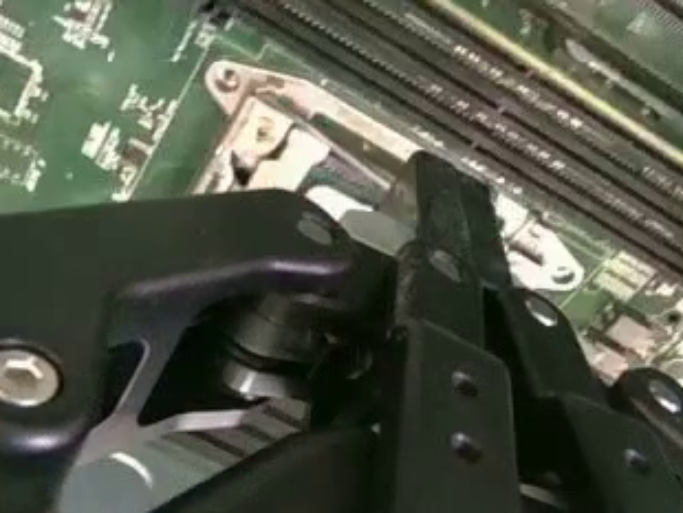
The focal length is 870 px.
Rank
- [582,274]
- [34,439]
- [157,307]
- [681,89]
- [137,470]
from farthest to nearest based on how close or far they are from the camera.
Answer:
[137,470], [582,274], [681,89], [157,307], [34,439]

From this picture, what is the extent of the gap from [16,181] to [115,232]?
0.141 meters

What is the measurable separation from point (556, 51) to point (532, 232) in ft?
0.152

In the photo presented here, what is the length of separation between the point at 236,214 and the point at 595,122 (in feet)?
0.371

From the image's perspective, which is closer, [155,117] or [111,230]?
[111,230]

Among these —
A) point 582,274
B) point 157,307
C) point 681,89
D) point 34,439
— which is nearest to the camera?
point 34,439

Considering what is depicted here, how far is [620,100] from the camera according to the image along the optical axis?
0.624 ft

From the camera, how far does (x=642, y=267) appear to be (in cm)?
21.6

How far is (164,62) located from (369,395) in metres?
0.125

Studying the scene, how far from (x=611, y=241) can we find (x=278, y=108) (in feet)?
0.283

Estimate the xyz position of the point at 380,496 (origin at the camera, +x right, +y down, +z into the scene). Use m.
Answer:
(0.003, 0.021, 0.076)

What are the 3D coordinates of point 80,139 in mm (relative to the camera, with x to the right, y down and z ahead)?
(-63, -28, 213)

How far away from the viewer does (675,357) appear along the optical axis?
0.759 ft

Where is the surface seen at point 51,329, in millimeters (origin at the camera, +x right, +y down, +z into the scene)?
(-25, 6, 77)

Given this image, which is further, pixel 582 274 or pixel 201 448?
pixel 201 448

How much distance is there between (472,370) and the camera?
95 millimetres

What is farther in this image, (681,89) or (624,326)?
(624,326)

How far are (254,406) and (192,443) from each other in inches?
6.38

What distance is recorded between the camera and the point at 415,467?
0.077 metres

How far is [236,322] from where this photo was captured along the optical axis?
0.354 ft

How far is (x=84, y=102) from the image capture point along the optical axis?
8.14 inches

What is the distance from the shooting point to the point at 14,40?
20.0 centimetres

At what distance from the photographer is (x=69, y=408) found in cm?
7.1
